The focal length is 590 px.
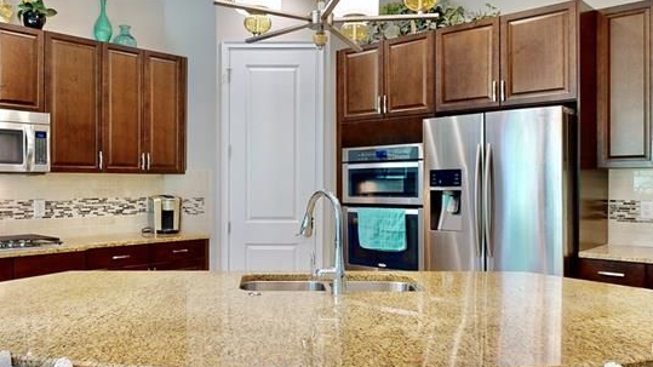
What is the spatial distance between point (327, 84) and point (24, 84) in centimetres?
212

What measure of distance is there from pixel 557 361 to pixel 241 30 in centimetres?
368

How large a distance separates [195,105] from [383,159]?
1601 mm

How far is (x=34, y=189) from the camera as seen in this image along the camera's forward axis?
3949mm

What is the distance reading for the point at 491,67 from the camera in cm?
375

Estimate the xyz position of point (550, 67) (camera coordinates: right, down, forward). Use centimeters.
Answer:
(127, -67, 356)

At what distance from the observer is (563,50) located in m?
3.52

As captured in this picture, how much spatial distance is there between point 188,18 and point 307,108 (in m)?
1.27

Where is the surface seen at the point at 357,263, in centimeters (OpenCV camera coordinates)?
(20, 56, 418)

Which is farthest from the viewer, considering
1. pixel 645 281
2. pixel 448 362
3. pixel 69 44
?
pixel 69 44

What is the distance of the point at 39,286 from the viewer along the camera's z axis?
2.07m

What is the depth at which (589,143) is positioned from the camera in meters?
3.58

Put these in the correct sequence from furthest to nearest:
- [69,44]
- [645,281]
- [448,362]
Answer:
[69,44] > [645,281] > [448,362]

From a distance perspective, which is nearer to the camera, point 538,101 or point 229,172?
point 538,101

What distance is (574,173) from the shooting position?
3.49 m

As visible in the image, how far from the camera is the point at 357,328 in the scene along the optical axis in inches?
60.8

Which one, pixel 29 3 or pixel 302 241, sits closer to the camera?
pixel 29 3

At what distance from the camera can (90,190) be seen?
430 centimetres

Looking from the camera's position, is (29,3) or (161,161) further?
(161,161)

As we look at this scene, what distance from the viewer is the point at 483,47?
3.78 metres

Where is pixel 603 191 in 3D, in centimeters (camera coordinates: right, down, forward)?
(168, 5, 384)

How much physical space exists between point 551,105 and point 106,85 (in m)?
2.91

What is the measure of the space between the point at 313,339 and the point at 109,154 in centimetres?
312
